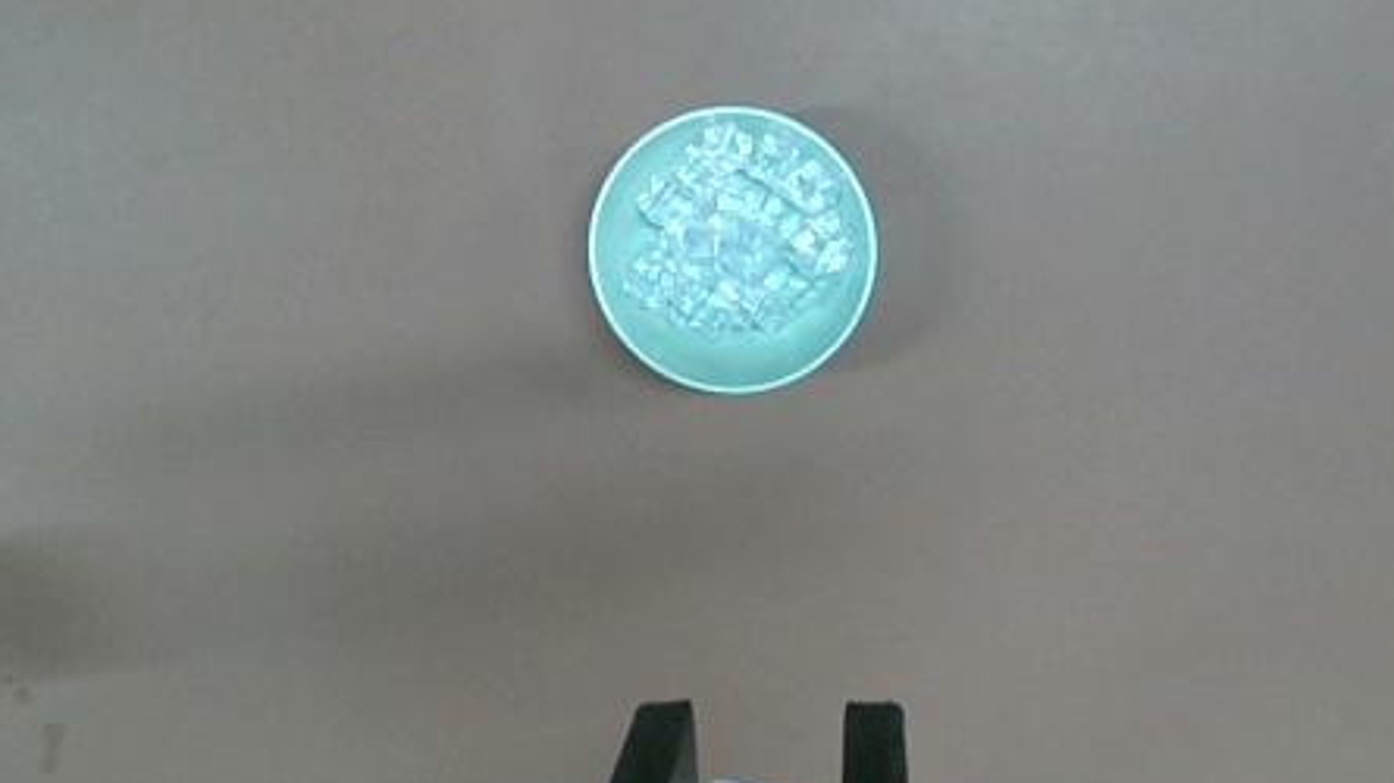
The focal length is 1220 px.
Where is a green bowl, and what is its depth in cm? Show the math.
Position in the image: (709, 361)
Edge pixels: (590, 250), (875, 250)
Size in the image = 875 - 590 = 285 px
Physical size ≈ 13.6 cm
Distance from the camera = focal length * physical size / size in the image = 1220 * 13.6 / 285 = 58.2 cm
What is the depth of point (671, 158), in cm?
57.8
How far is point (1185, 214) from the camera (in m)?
0.618
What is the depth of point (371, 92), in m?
0.607
